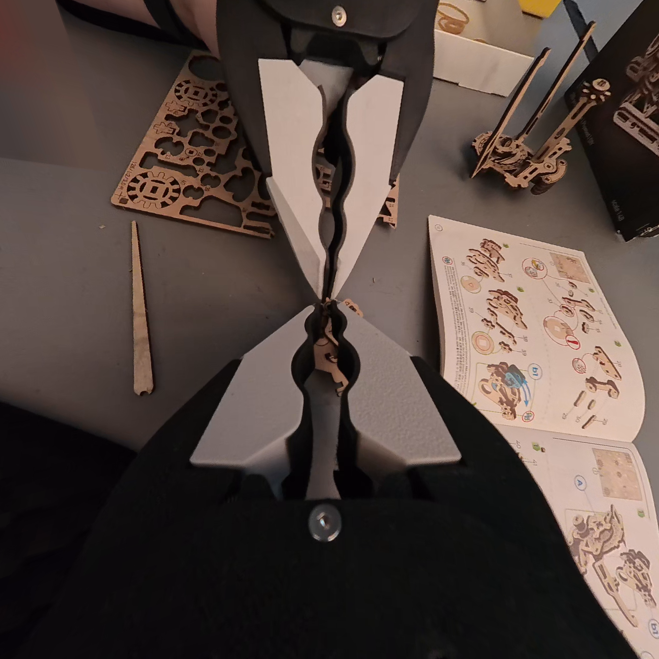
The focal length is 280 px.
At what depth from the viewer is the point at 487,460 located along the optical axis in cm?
6.4

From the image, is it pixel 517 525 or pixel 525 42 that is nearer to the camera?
pixel 517 525

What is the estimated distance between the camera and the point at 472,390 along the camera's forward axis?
163 mm

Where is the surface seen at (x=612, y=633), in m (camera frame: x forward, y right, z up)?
(0.041, 0.042, -0.045)

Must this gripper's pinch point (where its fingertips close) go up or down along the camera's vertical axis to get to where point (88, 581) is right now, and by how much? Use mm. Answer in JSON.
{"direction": "down", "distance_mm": 55}

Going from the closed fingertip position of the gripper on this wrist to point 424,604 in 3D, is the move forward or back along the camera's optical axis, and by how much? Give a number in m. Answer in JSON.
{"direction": "back", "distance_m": 0.112}

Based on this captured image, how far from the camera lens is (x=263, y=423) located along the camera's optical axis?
0.240 ft

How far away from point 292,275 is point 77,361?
122 mm

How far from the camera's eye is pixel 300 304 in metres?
0.174

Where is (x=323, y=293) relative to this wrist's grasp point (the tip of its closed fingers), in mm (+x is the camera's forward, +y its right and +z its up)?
(1, -2, 7)

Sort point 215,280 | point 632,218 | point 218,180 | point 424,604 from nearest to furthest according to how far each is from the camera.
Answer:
point 424,604
point 215,280
point 218,180
point 632,218

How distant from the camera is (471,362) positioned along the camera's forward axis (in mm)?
165

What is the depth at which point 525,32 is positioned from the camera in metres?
0.275

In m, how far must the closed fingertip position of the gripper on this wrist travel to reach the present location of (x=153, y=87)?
0.221

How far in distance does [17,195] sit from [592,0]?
75.9cm

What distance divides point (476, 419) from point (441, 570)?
0.040 m

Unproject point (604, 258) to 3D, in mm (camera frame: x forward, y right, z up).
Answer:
(238, 236, 61)

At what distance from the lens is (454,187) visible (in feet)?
0.765

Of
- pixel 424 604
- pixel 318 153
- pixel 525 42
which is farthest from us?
pixel 525 42

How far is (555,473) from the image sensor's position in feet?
0.539

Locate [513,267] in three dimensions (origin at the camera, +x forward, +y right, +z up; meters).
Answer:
(0.209, 0.139, 0.047)

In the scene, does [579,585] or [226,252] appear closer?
[579,585]

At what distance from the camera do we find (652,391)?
199mm

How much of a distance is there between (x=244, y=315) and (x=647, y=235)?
14.16 inches

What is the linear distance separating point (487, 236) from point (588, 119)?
209 millimetres

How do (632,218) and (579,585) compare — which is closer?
(579,585)

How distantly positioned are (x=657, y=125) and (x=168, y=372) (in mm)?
410
